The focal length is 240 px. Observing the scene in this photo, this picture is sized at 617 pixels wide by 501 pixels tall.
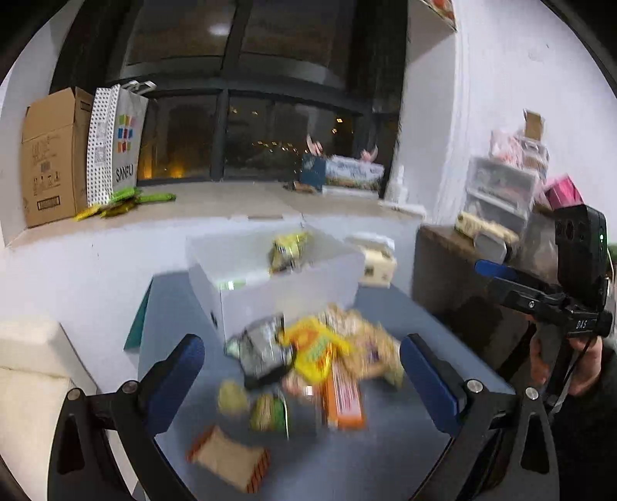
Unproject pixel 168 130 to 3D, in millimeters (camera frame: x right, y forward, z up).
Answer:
(-576, 763, 578)

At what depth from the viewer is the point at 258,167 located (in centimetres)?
101.0

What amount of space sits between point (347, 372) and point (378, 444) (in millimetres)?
114

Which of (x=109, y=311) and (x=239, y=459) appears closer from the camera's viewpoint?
(x=239, y=459)

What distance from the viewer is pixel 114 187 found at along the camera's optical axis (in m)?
0.546

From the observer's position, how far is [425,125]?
739 mm

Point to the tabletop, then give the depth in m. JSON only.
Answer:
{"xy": [386, 455], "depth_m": 0.208}

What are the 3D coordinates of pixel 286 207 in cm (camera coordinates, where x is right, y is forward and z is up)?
(-4.8, 63.8, 16.2)

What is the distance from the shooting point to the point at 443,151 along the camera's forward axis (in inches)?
27.70

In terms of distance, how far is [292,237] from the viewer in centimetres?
52.6

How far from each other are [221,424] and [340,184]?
90.7 cm

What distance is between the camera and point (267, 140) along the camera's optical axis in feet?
3.155

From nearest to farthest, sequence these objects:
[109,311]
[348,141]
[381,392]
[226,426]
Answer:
[226,426] → [381,392] → [109,311] → [348,141]

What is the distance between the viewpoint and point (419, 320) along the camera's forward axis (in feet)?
1.517

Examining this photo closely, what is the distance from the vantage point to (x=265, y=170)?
1031 mm

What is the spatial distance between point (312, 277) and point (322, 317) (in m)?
0.067

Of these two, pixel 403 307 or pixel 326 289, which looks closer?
pixel 326 289

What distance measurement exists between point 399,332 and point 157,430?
443mm
